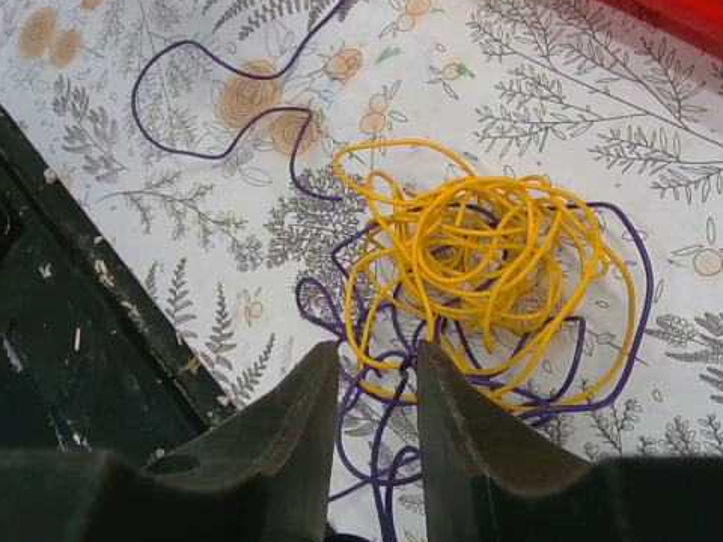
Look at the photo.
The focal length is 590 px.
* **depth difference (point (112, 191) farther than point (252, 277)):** 61 mm
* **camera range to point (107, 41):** 382 mm
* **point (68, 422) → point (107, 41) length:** 236 mm
